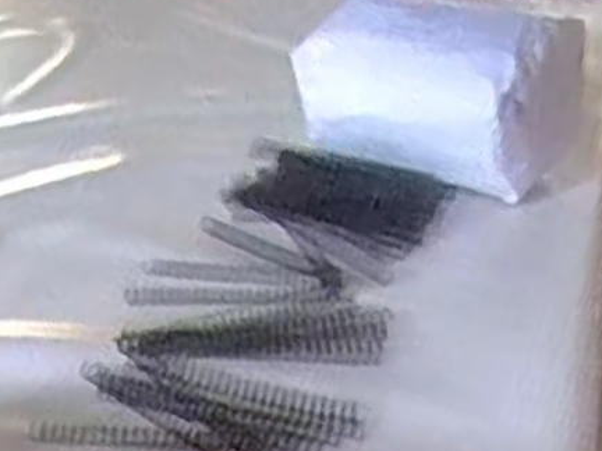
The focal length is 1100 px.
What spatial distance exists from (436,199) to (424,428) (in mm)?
233

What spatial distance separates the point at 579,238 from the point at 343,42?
0.738 ft

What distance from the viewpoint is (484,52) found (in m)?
0.745

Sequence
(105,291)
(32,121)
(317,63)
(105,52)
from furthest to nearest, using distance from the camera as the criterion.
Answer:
(105,52), (32,121), (317,63), (105,291)

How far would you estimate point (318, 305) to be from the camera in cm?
69.5

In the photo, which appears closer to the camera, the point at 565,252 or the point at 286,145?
the point at 565,252

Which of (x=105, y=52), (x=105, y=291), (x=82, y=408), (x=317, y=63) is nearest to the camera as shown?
(x=82, y=408)

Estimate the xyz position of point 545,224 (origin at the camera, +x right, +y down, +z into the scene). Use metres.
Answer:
(0.171, 0.000, 0.778)

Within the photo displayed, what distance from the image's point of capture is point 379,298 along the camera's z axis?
0.694m

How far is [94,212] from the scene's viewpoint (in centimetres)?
84.9

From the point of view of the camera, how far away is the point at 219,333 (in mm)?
676

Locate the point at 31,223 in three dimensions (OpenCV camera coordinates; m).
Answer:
(-0.205, -0.002, 0.828)

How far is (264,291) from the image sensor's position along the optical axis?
71.2cm

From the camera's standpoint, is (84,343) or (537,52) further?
(537,52)

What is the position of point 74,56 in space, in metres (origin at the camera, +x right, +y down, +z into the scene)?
(-0.258, -0.193, 1.248)

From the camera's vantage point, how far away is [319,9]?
3.841ft

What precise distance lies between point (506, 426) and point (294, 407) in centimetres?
11.6

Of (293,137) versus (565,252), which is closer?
(565,252)

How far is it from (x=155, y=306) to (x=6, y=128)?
363 millimetres

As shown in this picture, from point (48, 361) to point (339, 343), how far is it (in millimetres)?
176

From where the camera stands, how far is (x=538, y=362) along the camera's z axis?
64.8 cm

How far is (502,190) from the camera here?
0.777 m
